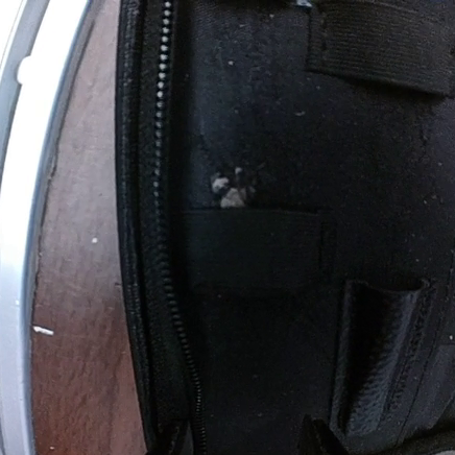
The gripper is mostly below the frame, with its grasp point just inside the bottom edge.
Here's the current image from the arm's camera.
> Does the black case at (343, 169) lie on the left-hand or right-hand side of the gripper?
Confirmed: right.
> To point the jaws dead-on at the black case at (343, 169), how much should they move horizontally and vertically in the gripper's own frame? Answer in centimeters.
It's 2.4 cm to the right and 7.1 cm up.
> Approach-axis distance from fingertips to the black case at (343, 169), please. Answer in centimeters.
2.2 cm or so.
